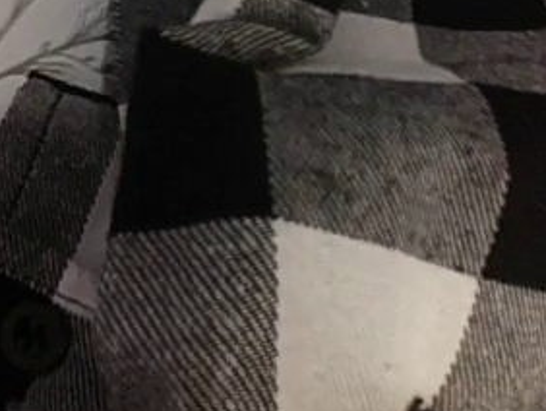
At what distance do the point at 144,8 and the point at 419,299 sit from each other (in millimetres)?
90

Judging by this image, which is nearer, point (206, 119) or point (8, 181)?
point (206, 119)

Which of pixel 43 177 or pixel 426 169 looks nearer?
pixel 426 169

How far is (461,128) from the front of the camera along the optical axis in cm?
9.7

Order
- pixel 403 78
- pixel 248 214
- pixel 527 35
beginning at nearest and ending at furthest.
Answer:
pixel 248 214, pixel 403 78, pixel 527 35

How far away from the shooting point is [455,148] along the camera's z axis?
0.312 feet

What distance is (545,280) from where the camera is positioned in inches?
3.97

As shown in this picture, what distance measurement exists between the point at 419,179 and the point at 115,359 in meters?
0.047

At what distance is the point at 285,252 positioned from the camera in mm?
78

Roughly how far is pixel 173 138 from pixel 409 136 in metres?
0.033

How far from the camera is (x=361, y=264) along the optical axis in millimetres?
83

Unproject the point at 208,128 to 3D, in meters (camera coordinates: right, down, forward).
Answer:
(-0.008, -0.010, 0.086)

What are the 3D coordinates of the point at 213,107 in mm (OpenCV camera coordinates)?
(-8, -13, 88)

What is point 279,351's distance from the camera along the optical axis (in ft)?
0.247

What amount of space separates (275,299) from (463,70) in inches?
2.89

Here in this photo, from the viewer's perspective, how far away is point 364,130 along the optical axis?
0.297ft

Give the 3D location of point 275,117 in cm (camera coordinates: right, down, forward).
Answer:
(0.0, -1.2, 8.8)

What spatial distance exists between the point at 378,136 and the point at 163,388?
0.044 meters

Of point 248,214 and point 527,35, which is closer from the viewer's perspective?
point 248,214

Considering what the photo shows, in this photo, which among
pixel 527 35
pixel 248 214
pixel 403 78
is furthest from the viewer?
pixel 527 35

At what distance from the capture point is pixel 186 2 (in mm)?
140

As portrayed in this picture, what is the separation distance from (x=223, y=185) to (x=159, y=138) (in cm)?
1.1

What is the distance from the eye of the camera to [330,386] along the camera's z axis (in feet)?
0.257
